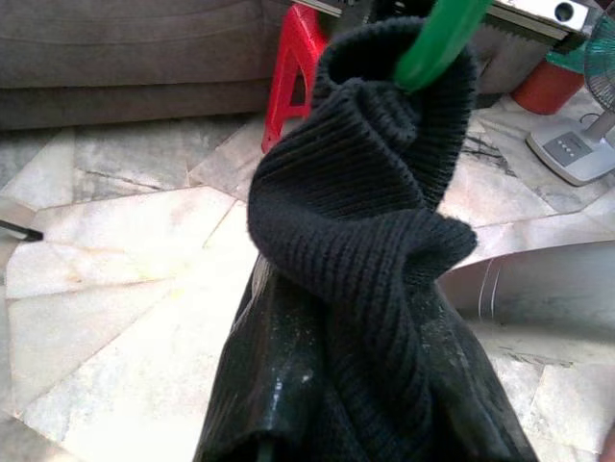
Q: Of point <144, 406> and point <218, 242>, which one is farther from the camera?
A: point <218, 242>
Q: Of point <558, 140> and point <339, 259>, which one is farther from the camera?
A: point <558, 140>
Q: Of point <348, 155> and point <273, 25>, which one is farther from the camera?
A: point <273, 25>
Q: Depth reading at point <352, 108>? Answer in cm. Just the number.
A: 6.0
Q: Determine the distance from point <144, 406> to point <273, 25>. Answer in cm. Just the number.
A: 84.1
